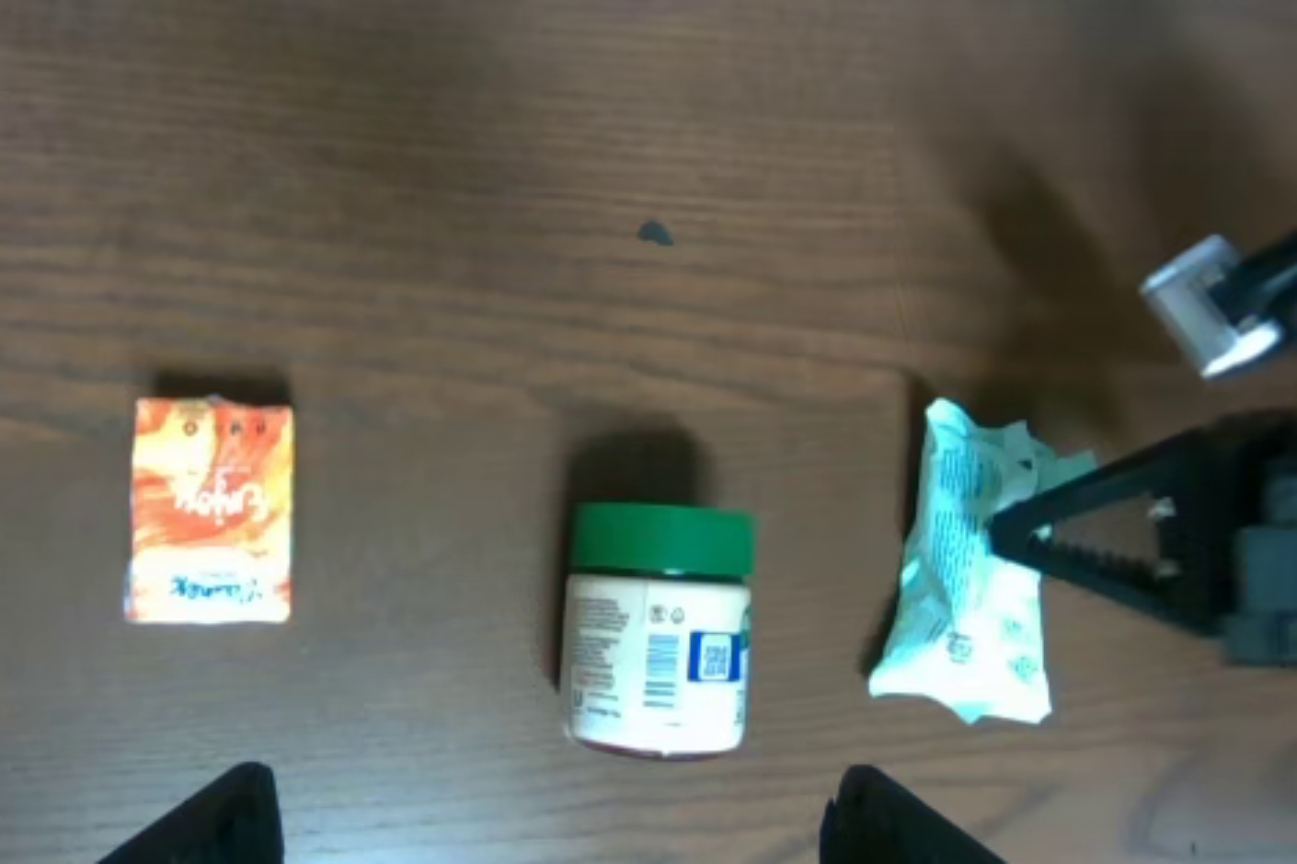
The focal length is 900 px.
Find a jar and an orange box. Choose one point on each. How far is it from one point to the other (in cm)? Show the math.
Jar: at (655, 639), depth ≈ 29.7 cm
Orange box: at (213, 456), depth ≈ 29.9 cm
Gap in the image plane ≈ 15.9 cm
Depth gap = 29.9 − 29.7 = 0.2 cm
Total distance = √(gap in the image plane² + depth gap²) = √(15.9² + 0.2²) = 15.9 cm
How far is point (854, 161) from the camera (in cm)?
40.1
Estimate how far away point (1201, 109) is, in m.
0.456
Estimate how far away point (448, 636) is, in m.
0.344
